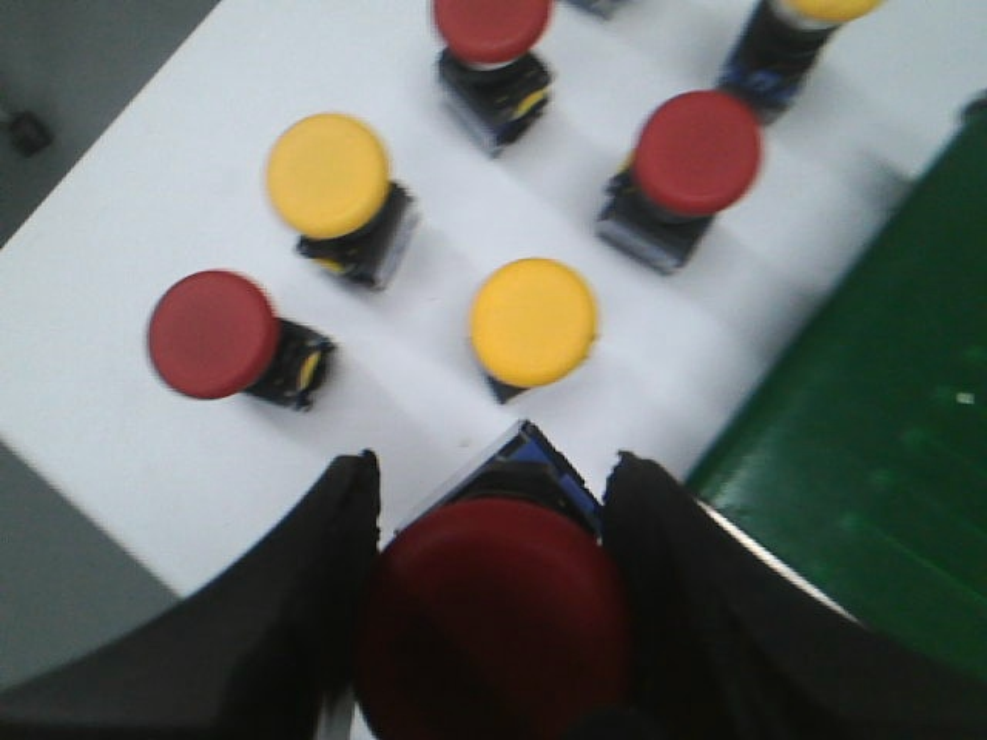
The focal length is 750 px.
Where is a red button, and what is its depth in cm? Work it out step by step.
Location: (213, 330)
Opposite edges: (155, 363), (271, 305)
Size in the image = sqrt((271 - 155)**2 + (363 - 305)**2) = 130 px
Actual size ~ 3.7 cm
Depth = focal length * actual size / size in the image = 750 * 3.7 / 130 = 21.3 cm
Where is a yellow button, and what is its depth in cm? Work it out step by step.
Location: (327, 165)
Opposite edges: (328, 114), (328, 238)
Size in the image = 238 - 114 = 124 px
Actual size ~ 3.8 cm
Depth = focal length * actual size / size in the image = 750 * 3.8 / 124 = 23.0 cm
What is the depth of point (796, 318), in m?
0.292
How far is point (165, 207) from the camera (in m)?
0.308
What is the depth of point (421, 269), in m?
0.301
